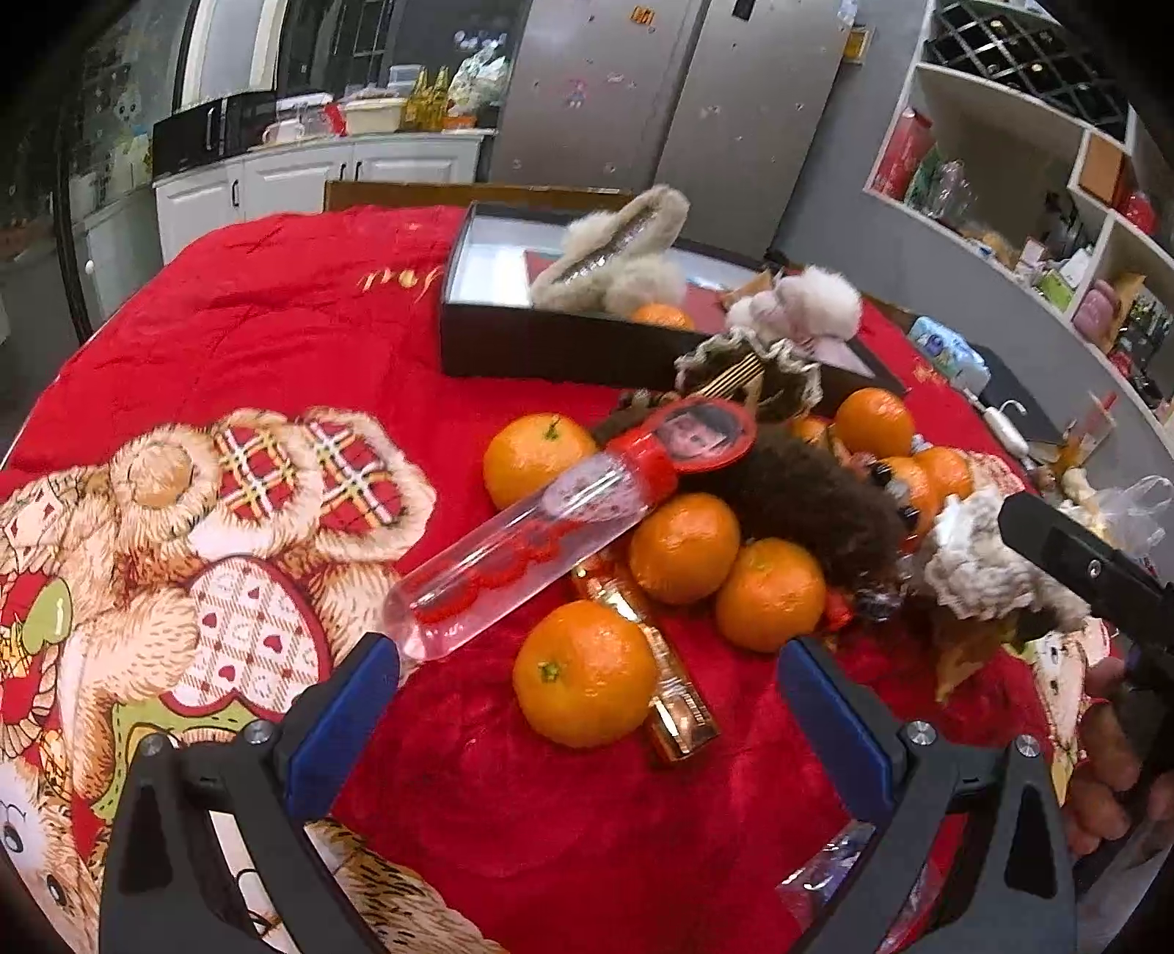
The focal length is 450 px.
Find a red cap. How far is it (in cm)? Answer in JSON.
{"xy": [642, 452], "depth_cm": 12.7}
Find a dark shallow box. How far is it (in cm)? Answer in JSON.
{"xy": [491, 329], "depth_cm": 18.9}
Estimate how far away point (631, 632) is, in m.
0.108
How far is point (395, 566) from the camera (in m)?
0.133
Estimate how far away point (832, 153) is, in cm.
90.0
